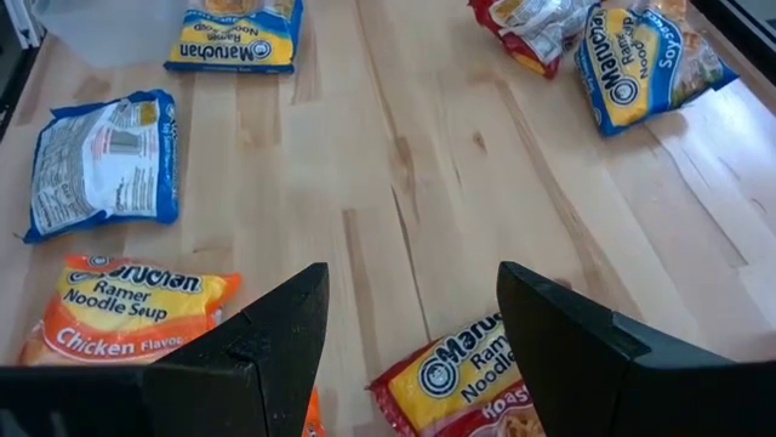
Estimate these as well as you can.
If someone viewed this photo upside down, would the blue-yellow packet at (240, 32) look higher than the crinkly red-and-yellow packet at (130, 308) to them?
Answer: No.
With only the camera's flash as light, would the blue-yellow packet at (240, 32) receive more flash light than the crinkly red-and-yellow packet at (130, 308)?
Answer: No.
